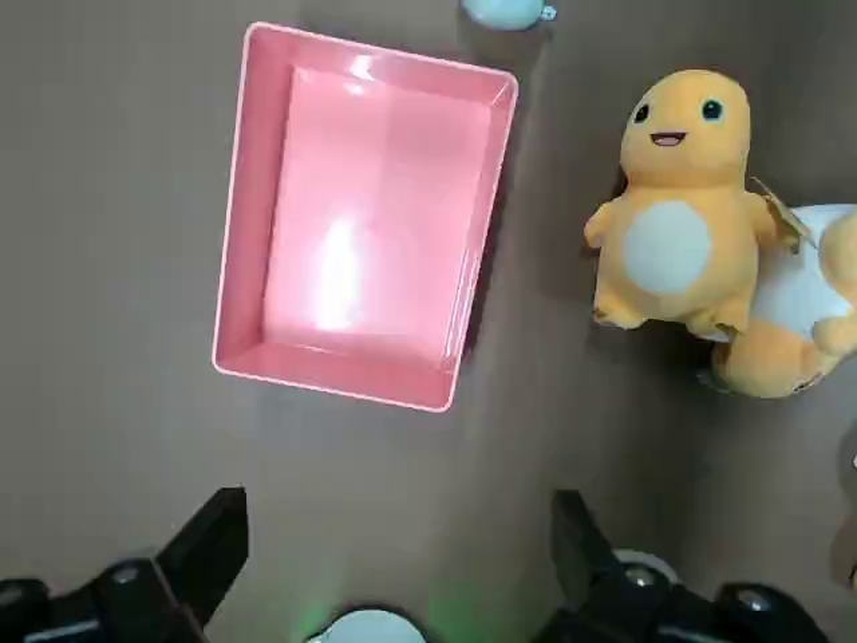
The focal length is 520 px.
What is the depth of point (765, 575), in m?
0.673
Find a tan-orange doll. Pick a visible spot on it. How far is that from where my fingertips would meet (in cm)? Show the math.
Where the fingertips would meet: pixel (403, 497), depth ≈ 15.6 cm
Tan-orange doll: pixel (679, 237), depth ≈ 46.2 cm
Forward = object depth − fingertip depth = 46.2 − 15.6 = 30.6 cm
Right of the fingertips ≈ 23.1 cm
Down from the fingertips ≈ -13.2 cm
Straight-line distance = √(forward² + right² + down²) = √(30.6² + 23.1² + (-13.2)²) = 40.5 cm
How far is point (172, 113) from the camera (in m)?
0.552
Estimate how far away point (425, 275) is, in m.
0.589
